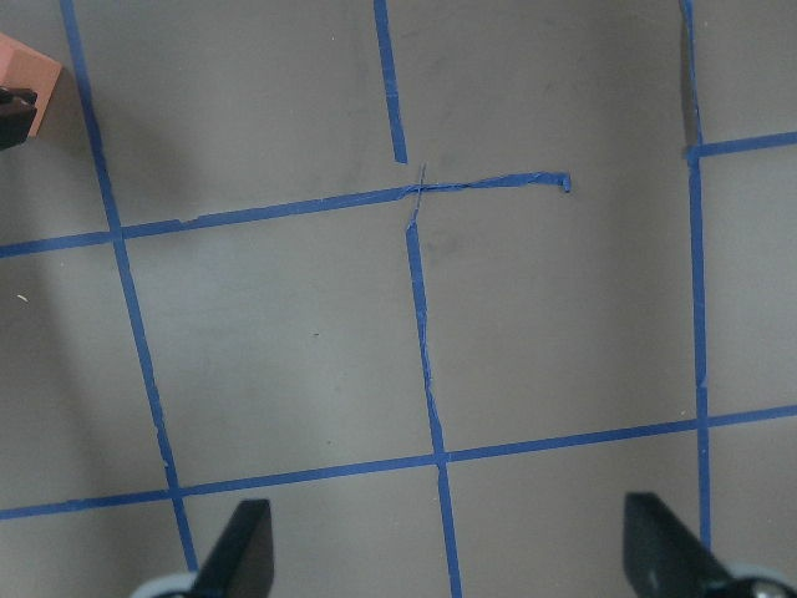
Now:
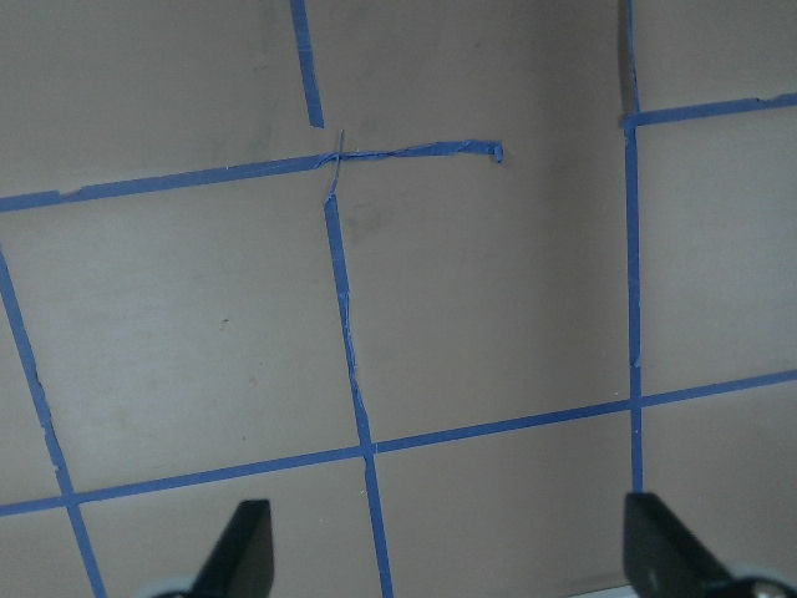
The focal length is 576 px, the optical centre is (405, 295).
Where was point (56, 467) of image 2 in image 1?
[166, 463]
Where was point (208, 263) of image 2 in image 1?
[303, 283]
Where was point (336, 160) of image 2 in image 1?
[418, 191]
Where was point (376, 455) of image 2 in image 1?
[449, 464]
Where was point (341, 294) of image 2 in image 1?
[420, 313]
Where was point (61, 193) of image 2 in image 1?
[181, 222]
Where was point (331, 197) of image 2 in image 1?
[412, 225]
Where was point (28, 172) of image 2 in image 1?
[155, 204]
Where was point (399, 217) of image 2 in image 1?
[473, 242]
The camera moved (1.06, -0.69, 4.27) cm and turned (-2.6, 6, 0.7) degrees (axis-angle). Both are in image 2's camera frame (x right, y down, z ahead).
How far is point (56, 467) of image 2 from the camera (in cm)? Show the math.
Match in image 1: (166, 463)
Lens distortion: small
With the camera's turn undone = (166, 463) rotated by (2.6, -6, -0.7) degrees = (97, 446)
Disparity in x = 97 - 56 = 41 px
Pixels from centre = 97 - 405 = -308 px
Depth = (focal length * move right - pixels from centre * move ahead) / disparity = (576 * 1.06 - (-308) * 4.27) / 41 = (610.56 - (-1315.16)) / 41 = 1925.72 / 41 = 47.0 cm
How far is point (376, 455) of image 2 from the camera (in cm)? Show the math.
Match in image 1: (449, 464)
Lens distortion: small
With the camera's turn undone = (449, 464) rotated by (2.6, -6, -0.7) degrees = (390, 435)
Disparity in y = 435 - 455 = -20 px
Pixels from centre = 435 - 295 = 140 px
Depth = (focal length * move down - pixels from centre * move ahead) / disparity = (576 * (-0.69) - 140 * 4.27) / (-20) = (-397.44 - 597.8) / (-20) = -995.24 / (-20) = 49.8 cm
